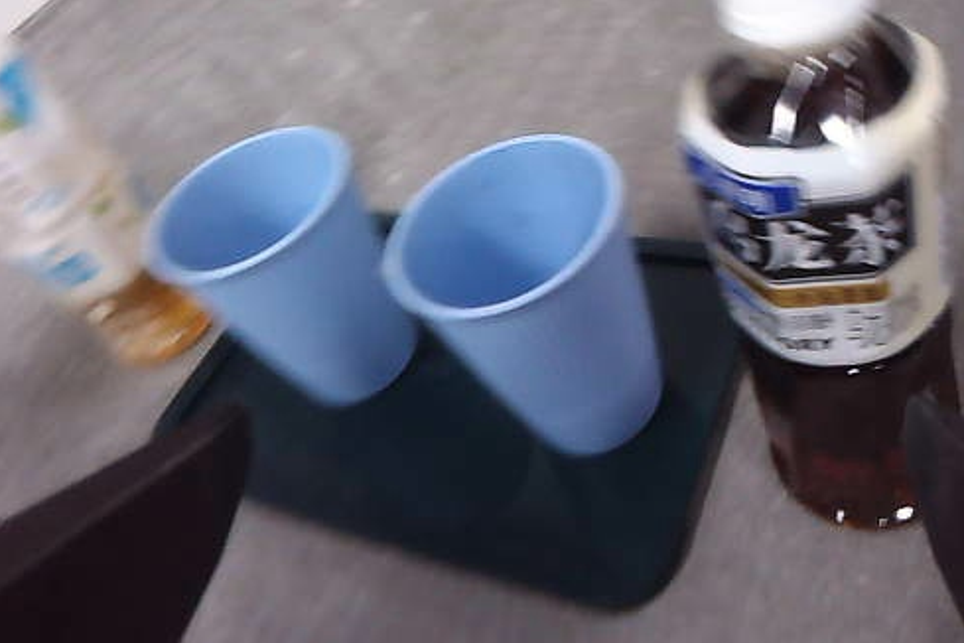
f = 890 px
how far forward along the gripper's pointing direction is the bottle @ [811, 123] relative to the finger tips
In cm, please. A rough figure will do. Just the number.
8

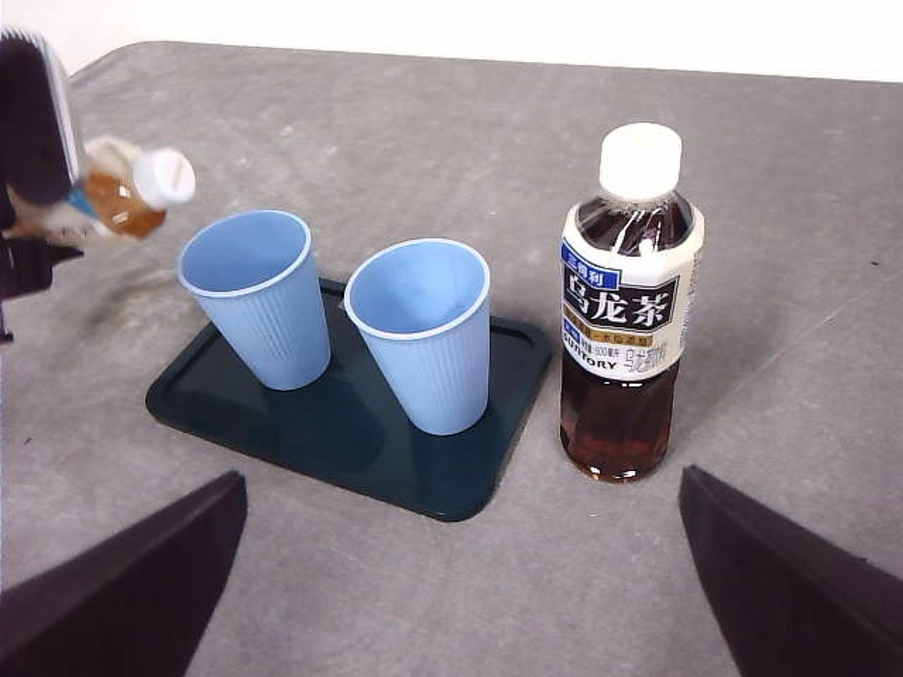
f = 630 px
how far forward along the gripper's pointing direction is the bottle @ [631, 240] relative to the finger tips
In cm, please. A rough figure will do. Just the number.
15

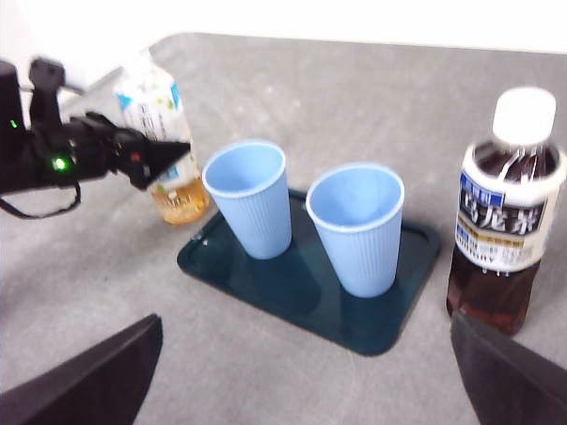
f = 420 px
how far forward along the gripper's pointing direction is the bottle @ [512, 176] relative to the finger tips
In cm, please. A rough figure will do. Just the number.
14

